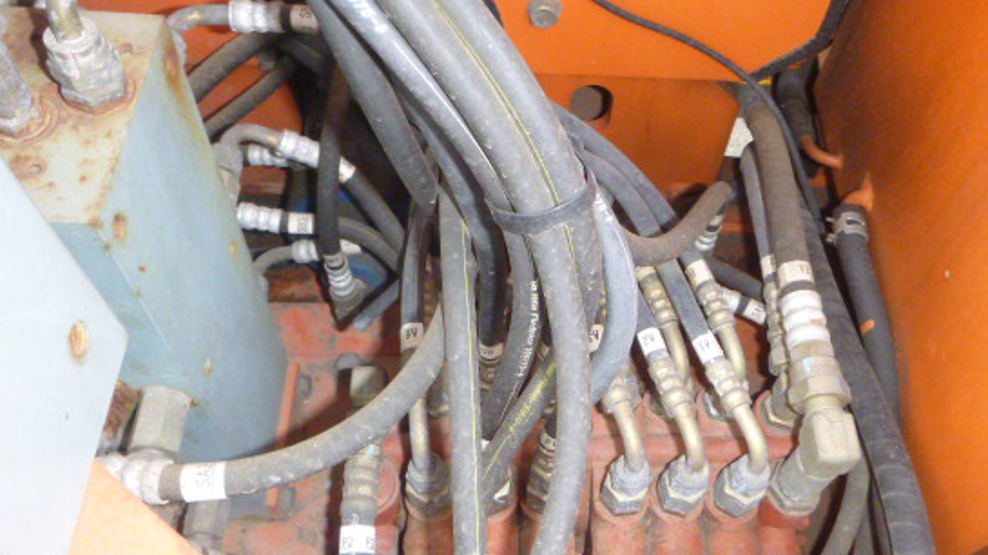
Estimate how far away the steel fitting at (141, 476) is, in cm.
45.0
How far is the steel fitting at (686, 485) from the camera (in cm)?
47.5
